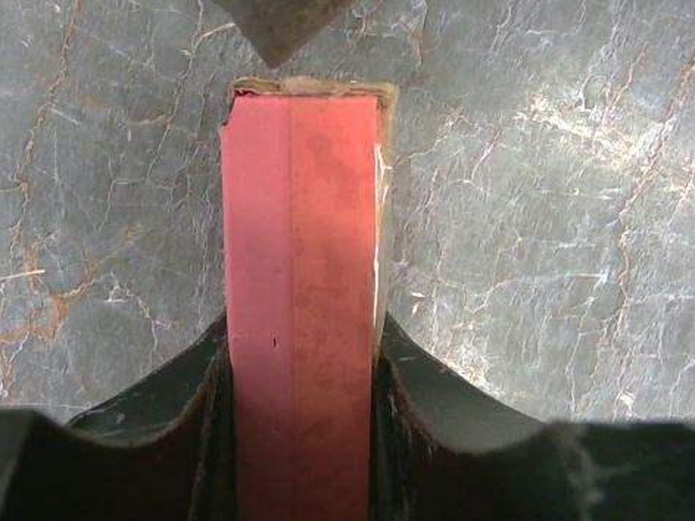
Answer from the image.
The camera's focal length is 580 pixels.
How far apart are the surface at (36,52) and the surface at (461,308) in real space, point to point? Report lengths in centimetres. Roughly 14.9 centimetres in a straight line.
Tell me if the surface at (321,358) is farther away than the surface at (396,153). No
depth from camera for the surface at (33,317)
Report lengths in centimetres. Roughly 18.0 centimetres from the viewpoint.
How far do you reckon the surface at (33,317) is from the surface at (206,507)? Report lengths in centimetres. 13.8 centimetres or so.
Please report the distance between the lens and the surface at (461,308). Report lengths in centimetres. About 18.0 centimetres.
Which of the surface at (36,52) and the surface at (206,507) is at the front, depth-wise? Closer: the surface at (206,507)
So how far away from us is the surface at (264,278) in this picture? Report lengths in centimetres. It's roughly 9.4 centimetres from the lens.
